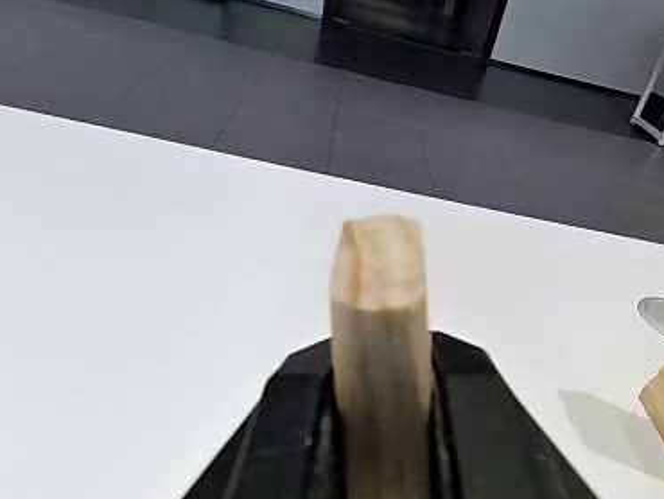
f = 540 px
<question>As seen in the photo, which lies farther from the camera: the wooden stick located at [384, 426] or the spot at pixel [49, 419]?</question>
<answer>It's the spot at pixel [49, 419].</answer>
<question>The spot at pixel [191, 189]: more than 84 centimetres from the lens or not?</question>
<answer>No</answer>
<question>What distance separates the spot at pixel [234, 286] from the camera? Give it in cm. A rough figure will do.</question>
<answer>33 centimetres or so.</answer>
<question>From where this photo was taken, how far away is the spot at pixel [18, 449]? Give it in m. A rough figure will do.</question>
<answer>I'd say 0.21 metres.</answer>
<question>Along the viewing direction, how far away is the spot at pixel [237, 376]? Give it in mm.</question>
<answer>It's 263 millimetres away.</answer>
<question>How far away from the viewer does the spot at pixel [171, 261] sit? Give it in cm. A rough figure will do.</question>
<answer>About 35 centimetres from the camera.</answer>
